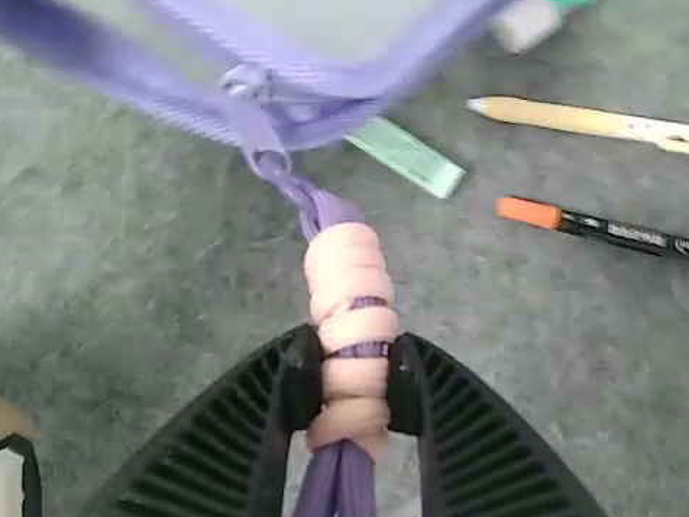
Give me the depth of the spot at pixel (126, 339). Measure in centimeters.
30.8 centimeters
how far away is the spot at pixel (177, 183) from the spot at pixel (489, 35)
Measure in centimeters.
16.4 centimeters
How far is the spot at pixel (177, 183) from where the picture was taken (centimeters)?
31.3 centimeters
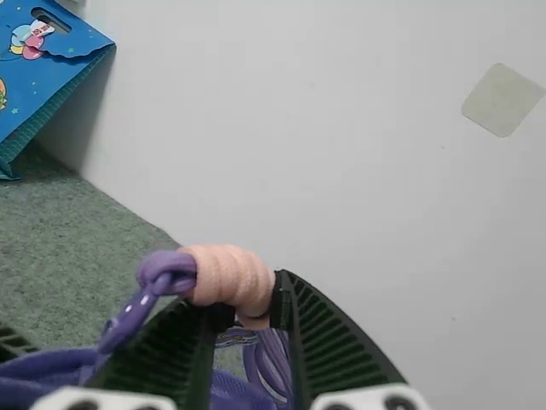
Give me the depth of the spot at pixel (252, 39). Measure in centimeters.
48.0 centimeters
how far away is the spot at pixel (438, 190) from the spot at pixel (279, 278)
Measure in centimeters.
37.0 centimeters
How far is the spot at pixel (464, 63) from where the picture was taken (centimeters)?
39.8 centimeters
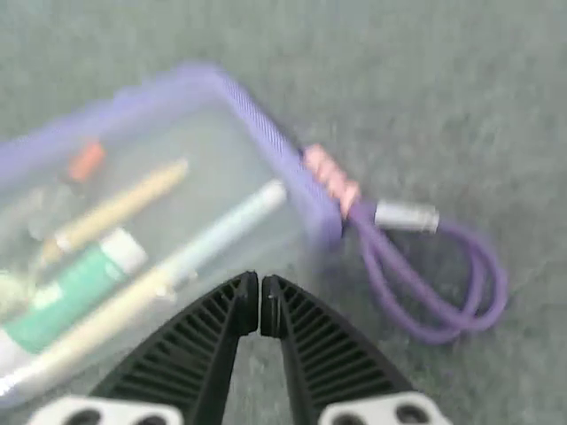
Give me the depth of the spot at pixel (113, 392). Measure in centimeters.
7.8 centimeters
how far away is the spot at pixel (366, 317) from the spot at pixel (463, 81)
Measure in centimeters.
17.7 centimeters
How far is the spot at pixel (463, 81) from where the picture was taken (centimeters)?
26.7 centimeters
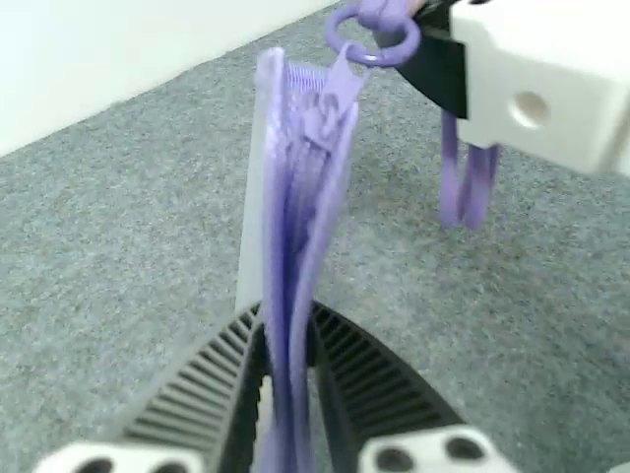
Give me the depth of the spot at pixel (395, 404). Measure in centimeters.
8.8 centimeters
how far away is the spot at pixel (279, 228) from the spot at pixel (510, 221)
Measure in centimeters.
31.4 centimeters
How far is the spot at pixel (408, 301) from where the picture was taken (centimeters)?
32.7 centimeters
